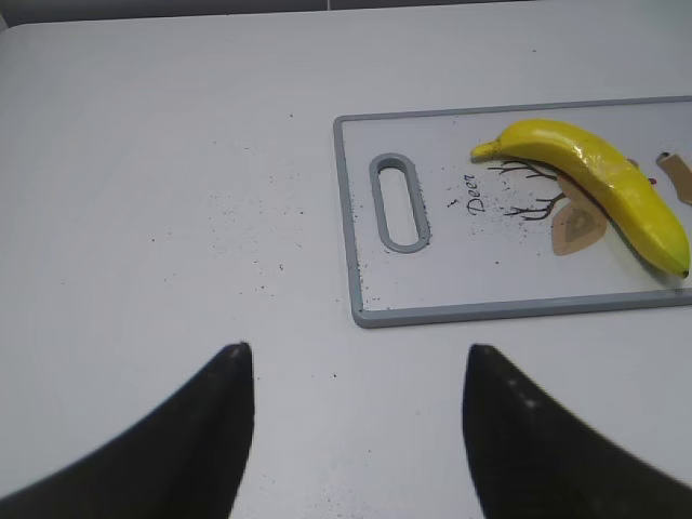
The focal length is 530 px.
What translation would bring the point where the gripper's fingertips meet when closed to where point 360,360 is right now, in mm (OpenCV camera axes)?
(5, 47, 240)

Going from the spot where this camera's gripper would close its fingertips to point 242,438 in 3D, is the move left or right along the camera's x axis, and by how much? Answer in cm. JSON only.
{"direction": "left", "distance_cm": 2.4}

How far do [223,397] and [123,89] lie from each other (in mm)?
525

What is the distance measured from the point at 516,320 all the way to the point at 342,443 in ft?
0.495

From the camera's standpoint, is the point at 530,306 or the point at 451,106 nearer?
the point at 530,306

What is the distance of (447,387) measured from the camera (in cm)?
34.8

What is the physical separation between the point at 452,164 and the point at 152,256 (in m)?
0.261

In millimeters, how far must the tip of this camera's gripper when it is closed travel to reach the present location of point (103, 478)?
62

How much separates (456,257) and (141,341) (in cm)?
23.5

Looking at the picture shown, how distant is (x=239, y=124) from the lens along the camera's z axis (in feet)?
1.666

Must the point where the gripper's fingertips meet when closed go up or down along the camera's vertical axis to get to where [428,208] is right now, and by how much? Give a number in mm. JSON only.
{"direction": "up", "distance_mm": 62}

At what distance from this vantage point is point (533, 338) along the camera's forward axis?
371mm

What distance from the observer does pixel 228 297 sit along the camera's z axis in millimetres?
390

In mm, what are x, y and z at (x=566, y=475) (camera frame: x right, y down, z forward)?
(29, 31, 72)

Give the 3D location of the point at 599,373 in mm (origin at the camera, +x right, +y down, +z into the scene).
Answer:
(166, 86, 355)

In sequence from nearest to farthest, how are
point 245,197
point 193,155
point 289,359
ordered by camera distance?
1. point 289,359
2. point 245,197
3. point 193,155

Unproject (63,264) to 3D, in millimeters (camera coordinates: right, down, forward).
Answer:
(-218, 16, 407)

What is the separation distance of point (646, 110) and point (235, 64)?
0.414 meters

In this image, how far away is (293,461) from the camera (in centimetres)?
31.9

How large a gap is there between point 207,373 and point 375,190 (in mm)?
358

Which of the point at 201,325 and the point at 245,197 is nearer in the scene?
the point at 201,325

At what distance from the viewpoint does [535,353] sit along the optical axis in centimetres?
36.4

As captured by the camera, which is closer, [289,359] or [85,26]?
[289,359]

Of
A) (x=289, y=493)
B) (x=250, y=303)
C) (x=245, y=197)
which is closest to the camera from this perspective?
(x=289, y=493)

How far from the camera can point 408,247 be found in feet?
1.346

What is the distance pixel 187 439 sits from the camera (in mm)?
79

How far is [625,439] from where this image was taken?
32.8 centimetres
